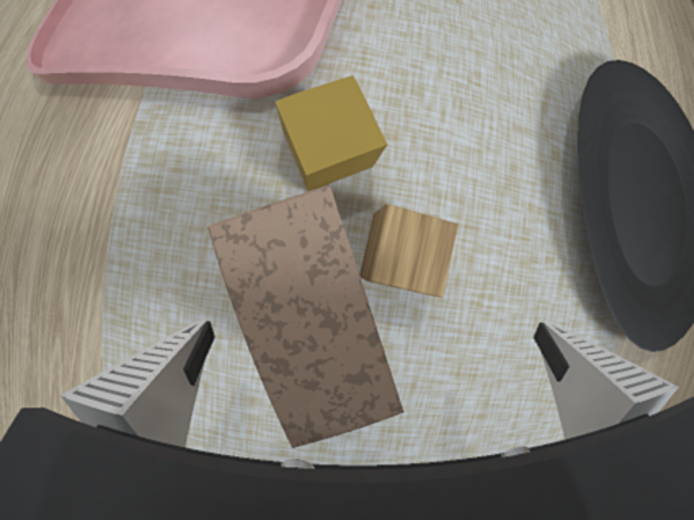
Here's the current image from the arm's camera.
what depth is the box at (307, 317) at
Approx. 8.4cm
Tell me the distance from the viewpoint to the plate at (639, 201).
Approx. 18.2cm
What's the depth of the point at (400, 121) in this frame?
Approx. 16.7cm
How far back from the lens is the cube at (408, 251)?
Approx. 13.4cm
